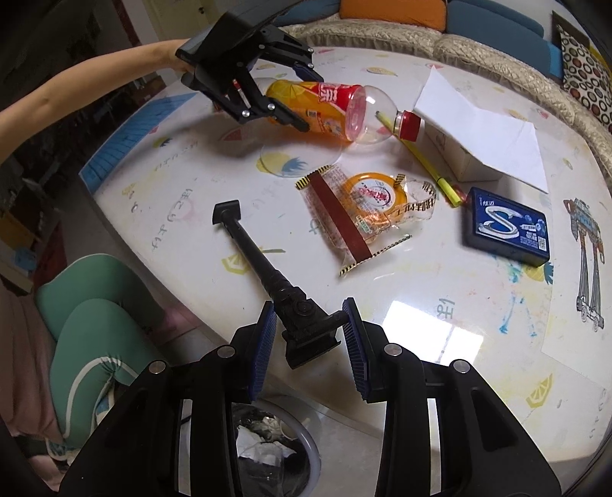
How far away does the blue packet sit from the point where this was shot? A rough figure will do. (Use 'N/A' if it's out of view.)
5 inches.
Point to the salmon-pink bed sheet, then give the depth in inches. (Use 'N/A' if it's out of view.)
N/A
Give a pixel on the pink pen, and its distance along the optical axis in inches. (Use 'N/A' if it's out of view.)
N/A
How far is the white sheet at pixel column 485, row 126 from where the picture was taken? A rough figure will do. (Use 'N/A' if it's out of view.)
6 inches.
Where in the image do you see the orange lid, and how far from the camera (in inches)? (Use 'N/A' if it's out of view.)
column 373, row 195, 7 inches
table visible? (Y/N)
Y.
